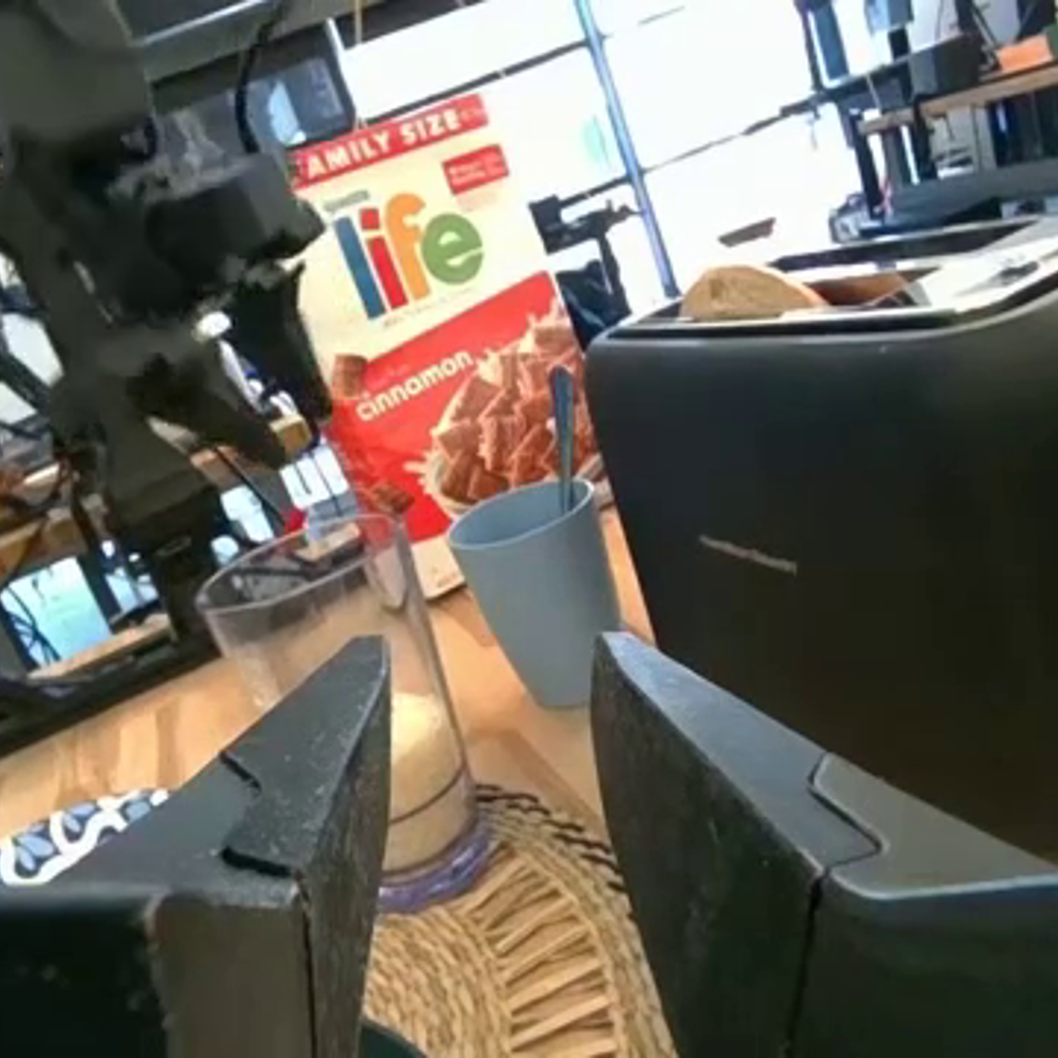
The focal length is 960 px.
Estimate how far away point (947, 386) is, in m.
0.245
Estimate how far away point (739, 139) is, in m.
4.132
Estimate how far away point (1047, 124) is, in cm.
327.3
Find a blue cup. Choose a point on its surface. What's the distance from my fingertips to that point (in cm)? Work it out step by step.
Where the fingertips would meet: pixel (515, 694), depth ~ 10.9 cm
Blue cup: pixel (521, 574), depth ~ 45.9 cm
Ahead = object depth - fingertip depth = 45.9 - 10.9 = 35.0 cm
Right of the fingertips ~ 3.7 cm
Down from the fingertips ~ 0.2 cm
Straight-line distance = sqrt(ahead**2 + right**2 + down**2) = sqrt(35.0**2 + 3.7**2 + 0.2**2) = 35.2 cm
